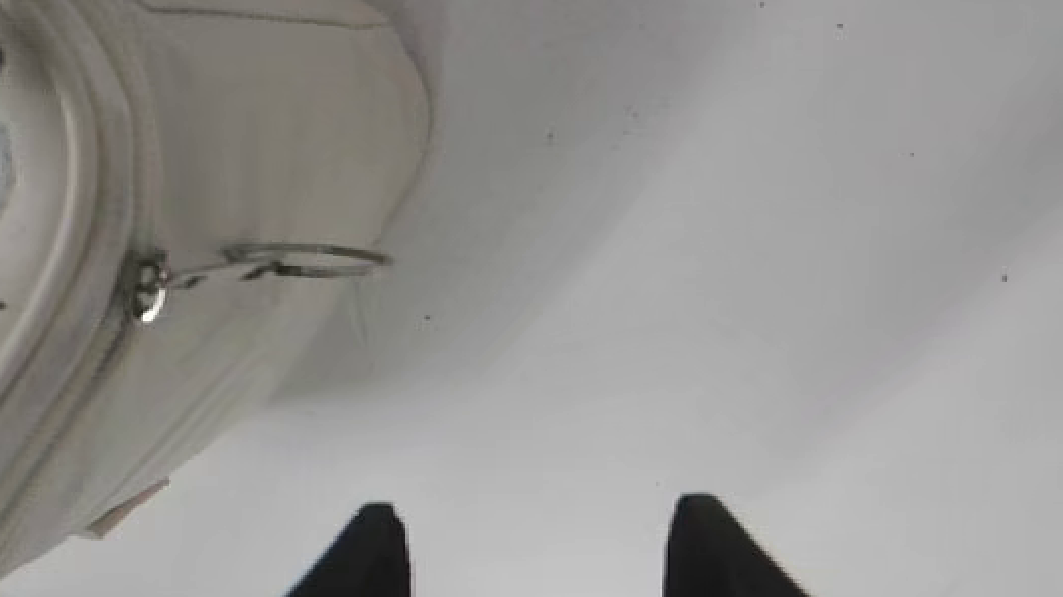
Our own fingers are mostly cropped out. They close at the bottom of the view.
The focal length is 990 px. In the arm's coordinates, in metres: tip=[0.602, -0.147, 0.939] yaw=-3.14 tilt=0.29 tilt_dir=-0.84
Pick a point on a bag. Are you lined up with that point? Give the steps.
Bag: pixel (160, 128)
Where the gripper would land: (639, 344)
Error right in the picture ~ -0.061 m
Error up in the picture ~ 0.055 m
Picture right, in the arm's axes = (cos(yaw), sin(yaw)) = (cos(-3.14), sin(-3.14)) = (-1.000, -0.002)
Picture up, in the arm's axes = (-sin(yaw), cos(yaw)) = (0.002, -1.000)
Move = error right * picture right + error up * picture up = -0.061 * (-1.000, -0.002) + 0.055 * (0.002, -1.000) = (0.061, -0.055) m
Target = tip + move = (0.602, -0.147) + (0.061, -0.055) = (0.663, -0.202) m
Length of the move = sqrt(0.061**2 + (-0.055)**2) = 0.082 m
Lined up (within 0.02 m)? 0.082 >= 0.02, so no
